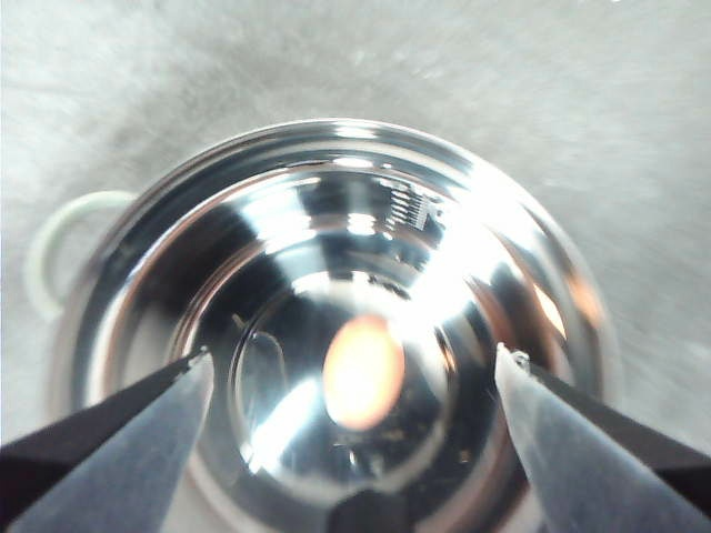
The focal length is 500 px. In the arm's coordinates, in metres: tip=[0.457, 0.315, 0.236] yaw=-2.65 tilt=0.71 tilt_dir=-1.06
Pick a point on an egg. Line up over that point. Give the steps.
Egg: pixel (363, 372)
Spot straight below the gripper: (365, 401)
Error right in the picture ≈ -0.001 m
Error up in the picture ≈ 0.015 m
Picture right, in the arm's axes = (cos(yaw), sin(yaw)) = (cos(-2.65), sin(-2.65)) = (-0.882, -0.472)
Picture up, in the arm's axes = (-sin(yaw), cos(yaw)) = (0.472, -0.882)
Move = error right · picture right + error up · picture up = -0.001 · (-0.882, -0.472) + 0.015 · (0.472, -0.882) = (0.008, -0.013) m
New position = tip + move = (0.457, 0.315) + (0.008, -0.013) = (0.465, 0.302) m
Length of the move = √(0.008² + (-0.013)²) = 0.015 m
Lined up before the move (within 0.02 m)? 0.015 < 0.02, so yes
